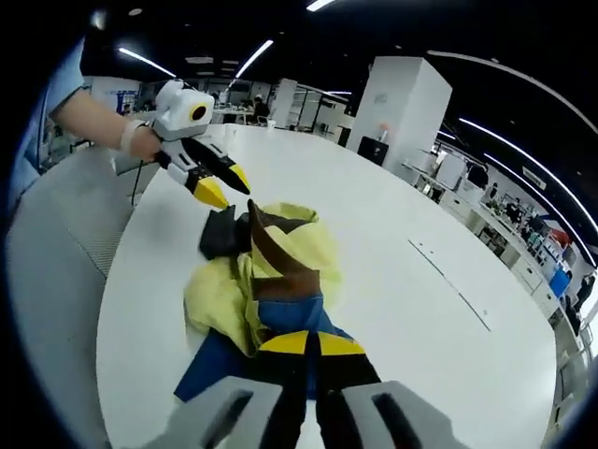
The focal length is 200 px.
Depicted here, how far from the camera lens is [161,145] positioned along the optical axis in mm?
188

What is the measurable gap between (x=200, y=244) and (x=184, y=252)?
25 millimetres

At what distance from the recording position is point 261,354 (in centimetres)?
7.9

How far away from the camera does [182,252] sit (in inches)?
8.75

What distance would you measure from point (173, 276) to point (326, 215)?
0.303 metres

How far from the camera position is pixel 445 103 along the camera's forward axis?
6.525 feet

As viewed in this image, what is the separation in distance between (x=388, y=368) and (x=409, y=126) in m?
2.863

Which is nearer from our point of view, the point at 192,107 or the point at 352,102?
the point at 192,107

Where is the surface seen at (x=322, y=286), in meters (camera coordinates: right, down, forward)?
(0.017, 0.057, 0.236)

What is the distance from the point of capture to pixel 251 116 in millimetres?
4221

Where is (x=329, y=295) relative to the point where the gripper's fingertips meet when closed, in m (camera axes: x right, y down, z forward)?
(0.013, 0.010, 0.101)

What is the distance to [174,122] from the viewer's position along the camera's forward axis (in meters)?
0.169

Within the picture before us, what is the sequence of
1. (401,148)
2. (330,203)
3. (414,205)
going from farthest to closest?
(401,148), (414,205), (330,203)

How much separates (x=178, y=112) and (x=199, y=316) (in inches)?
9.11

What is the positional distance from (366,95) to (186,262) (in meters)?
3.390

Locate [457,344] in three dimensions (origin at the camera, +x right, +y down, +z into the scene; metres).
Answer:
(0.222, 0.156, 0.202)

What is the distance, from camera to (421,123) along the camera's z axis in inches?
84.05

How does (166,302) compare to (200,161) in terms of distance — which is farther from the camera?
(200,161)

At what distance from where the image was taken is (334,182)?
0.603 metres

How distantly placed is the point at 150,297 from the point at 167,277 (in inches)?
1.37

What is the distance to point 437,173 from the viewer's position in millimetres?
1863

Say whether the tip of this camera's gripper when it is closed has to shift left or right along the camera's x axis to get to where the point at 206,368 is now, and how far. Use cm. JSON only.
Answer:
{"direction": "left", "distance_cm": 9.3}

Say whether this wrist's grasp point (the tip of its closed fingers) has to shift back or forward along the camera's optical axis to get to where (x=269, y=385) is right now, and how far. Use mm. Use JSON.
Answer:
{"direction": "back", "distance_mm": 71}

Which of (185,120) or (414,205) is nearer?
(185,120)

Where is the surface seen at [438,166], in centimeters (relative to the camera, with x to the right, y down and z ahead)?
(155.9, -88.7, 188.2)

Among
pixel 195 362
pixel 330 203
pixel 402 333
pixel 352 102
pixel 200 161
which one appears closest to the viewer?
pixel 195 362

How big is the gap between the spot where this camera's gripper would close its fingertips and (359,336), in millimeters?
97
